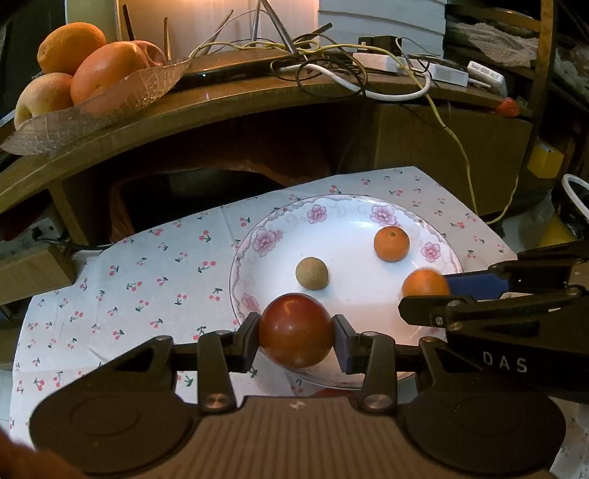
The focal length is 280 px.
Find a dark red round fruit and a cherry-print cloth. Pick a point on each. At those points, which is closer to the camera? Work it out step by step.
Dark red round fruit: pixel (296, 330), depth ≈ 12.5 cm
Cherry-print cloth: pixel (147, 265), depth ≈ 25.4 cm
Depths: 12.5 < 25.4
Closer to the camera: dark red round fruit
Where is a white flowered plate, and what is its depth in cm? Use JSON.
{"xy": [279, 228], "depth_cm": 24.6}
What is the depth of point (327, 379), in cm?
14.9
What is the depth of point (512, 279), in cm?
12.6
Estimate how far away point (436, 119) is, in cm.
32.2
